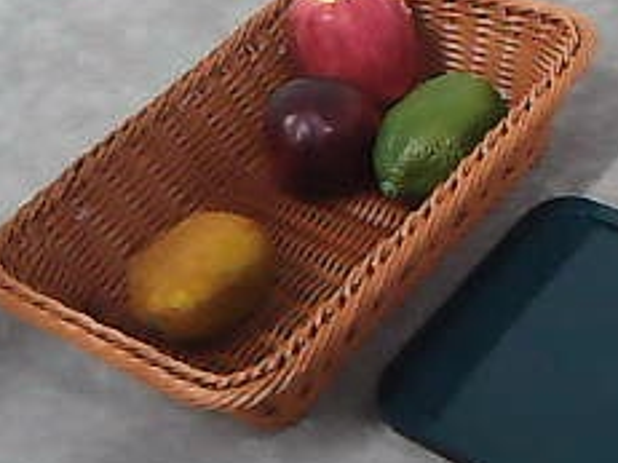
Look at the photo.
[request] Is the width of the yellowish fruit at x=201, y=271 above 20 cm? Yes or no?
[reply] no
[request] distance the yellowish fruit at x=201, y=271 and the red fruit at x=354, y=28
Measure in centimetres. Round it.
[reply] 17 cm
